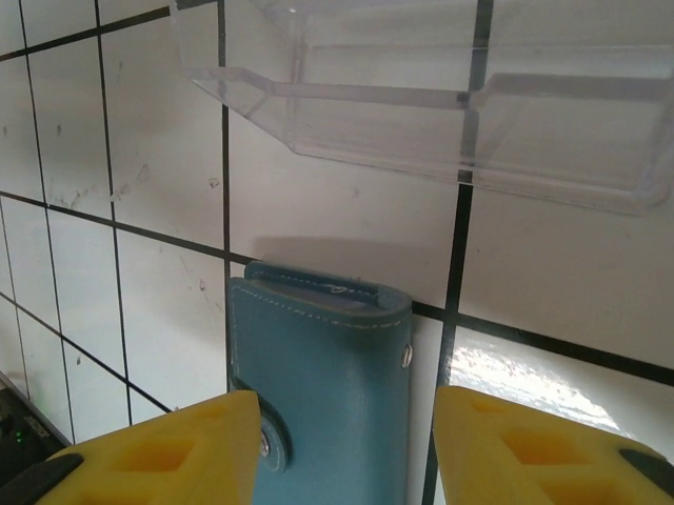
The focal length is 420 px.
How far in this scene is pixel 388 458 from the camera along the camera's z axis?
0.120 metres

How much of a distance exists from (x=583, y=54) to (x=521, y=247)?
0.045 metres

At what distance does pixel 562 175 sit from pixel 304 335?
3.13 inches

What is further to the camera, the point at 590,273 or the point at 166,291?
the point at 166,291

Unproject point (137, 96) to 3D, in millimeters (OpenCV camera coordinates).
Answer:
(-96, -78, 199)

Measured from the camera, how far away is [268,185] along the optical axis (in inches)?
6.14

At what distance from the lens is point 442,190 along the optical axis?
0.115 meters

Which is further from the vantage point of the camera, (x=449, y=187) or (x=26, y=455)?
(x=26, y=455)

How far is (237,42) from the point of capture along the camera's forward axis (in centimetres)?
15.3

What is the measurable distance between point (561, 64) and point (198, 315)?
6.78 inches

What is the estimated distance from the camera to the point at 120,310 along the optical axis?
24.8 cm

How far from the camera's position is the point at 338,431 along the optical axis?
0.394 feet

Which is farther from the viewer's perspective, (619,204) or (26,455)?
(26,455)

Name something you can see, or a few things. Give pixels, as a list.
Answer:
- clear plastic tray (464, 126)

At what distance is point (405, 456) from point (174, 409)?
0.147 meters

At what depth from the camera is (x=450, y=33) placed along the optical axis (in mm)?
106

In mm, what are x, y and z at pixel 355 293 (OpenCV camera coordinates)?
(6, 12, 135)

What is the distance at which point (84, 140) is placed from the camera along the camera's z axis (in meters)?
0.240
